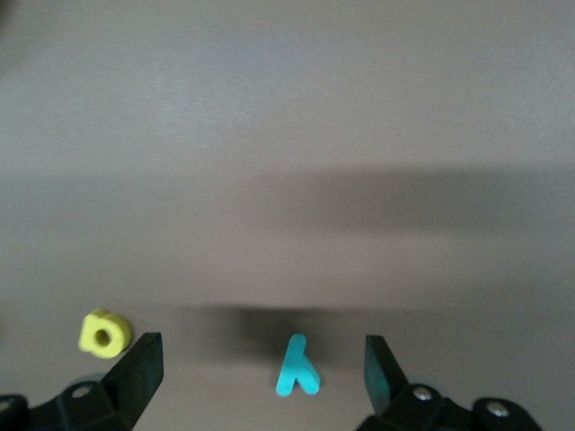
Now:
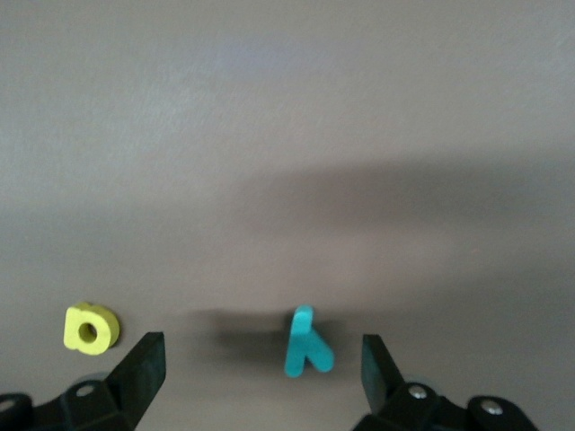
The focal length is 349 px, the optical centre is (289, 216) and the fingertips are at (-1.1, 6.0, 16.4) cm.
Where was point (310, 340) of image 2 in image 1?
[301, 364]
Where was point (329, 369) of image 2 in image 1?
[315, 392]
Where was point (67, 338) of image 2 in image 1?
[83, 341]
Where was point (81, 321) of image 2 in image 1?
[97, 327]
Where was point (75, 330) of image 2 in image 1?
[90, 335]
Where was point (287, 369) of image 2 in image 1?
[279, 388]
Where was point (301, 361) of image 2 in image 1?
[291, 382]
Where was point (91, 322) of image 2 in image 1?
[106, 329]
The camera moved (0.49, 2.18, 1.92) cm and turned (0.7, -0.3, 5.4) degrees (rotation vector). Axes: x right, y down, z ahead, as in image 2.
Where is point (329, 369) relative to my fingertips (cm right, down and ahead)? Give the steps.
Same point in image 1: (315, 392)
Lens distortion: small
Corrected for the turn = (315, 392) rotated by (-0.7, 0.3, -5.4) degrees = (334, 394)
Disparity in y = 394 - 369 = 25 px
Pixels from centre = 394 - 216 = 178 px
Depth = (focal length * move down - pixels from centre * move ahead) / disparity = (349 * 2.18 - 178 * 1.92) / 25 = (760.82 - 341.76) / 25 = 419.06 / 25 = 16.8 cm
Right of the camera = (x - centre x) * depth / focal length = (329 - 289) * 16.8 / 349 = 1.9 cm
Down from the camera = (y - centre y) * depth / focal length = (369 - 216) * 16.8 / 349 = 7.4 cm
Offset = (right, down, depth) - fingertips = (1.9, 7.4, 16.8) - (-1.1, 6.0, 16.4) = (3.0, 1.4, 0.4) cm
If I closed now, would that point be between the fingertips? maybe
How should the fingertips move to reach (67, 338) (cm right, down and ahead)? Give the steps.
Same point in image 1: (83, 341)
Lens distortion: small
Corrected for the turn = (83, 341) rotated by (-0.7, 0.3, -5.4) degrees = (97, 364)
Disparity in x = 97 - 67 = 30 px
Pixels from centre = 97 - 289 = -192 px
Depth = (focal length * move right - pixels from centre * move ahead) / disparity = (349 * 0.49 - (-192) * 1.92) / 30 = (171.01 - (-368.64)) / 30 = 539.65 / 30 = 18.0 cm
Right of the camera ~ -11.6 cm
Down from the camera ~ 6.3 cm
Offset = (right, down, depth) - fingertips = (-11.6, 6.3, 18.0) - (-1.1, 6.0, 16.4) = (-10.5, 0.3, 1.6) cm
If I closed now, would that point be between the fingertips? no
